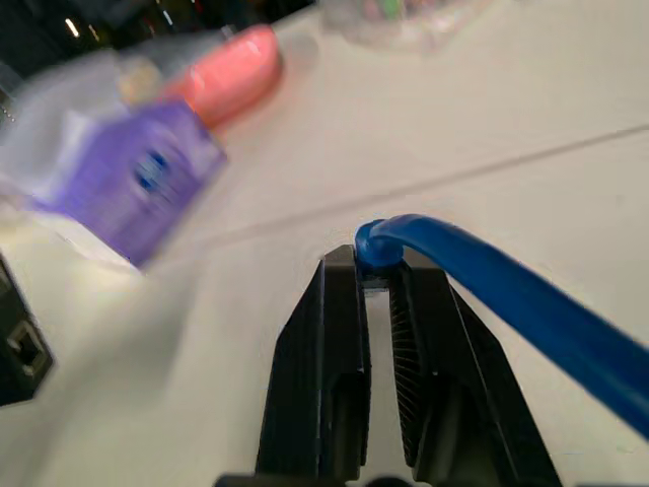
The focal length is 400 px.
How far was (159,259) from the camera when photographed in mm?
264

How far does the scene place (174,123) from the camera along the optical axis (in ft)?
0.990

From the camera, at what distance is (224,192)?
0.280 metres

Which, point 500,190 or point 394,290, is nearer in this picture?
point 394,290

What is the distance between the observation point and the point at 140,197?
28.3cm

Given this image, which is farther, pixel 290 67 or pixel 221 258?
pixel 290 67

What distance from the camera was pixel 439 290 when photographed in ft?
0.240

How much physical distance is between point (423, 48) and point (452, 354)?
0.280 m

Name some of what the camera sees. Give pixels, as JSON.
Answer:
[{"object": "blue Ethernet cable", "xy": [507, 294]}]

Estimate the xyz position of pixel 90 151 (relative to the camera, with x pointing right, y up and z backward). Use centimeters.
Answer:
(-15.0, 6.0, -26.1)

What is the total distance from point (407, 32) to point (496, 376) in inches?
12.18

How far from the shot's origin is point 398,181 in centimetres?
21.0

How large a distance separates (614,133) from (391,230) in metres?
0.162

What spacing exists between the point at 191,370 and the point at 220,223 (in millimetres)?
100

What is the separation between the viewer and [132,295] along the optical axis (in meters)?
0.253

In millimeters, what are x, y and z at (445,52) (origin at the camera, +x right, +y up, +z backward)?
(87, 131, -273)

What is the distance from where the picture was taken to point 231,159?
0.998 feet

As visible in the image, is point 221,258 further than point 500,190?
Yes
